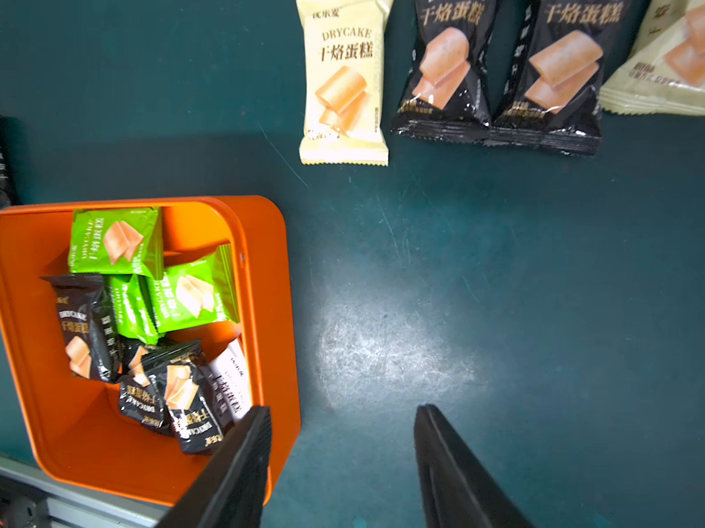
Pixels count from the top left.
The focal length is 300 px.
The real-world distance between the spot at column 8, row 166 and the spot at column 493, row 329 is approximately 402 mm.
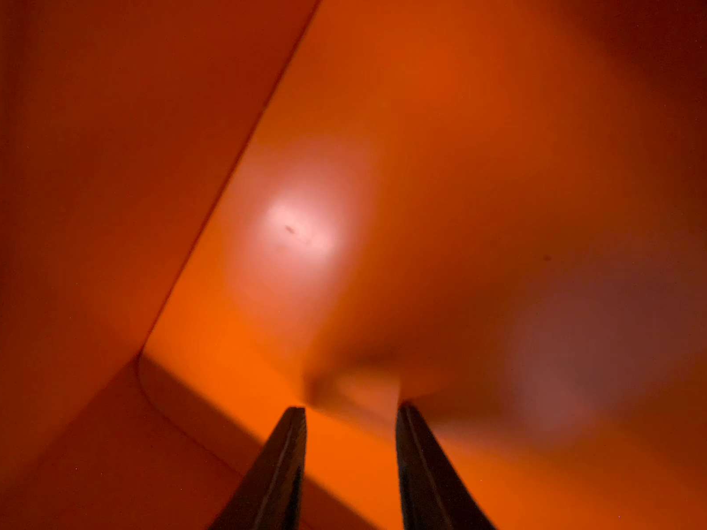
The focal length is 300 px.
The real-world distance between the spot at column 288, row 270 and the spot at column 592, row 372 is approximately 89 mm.
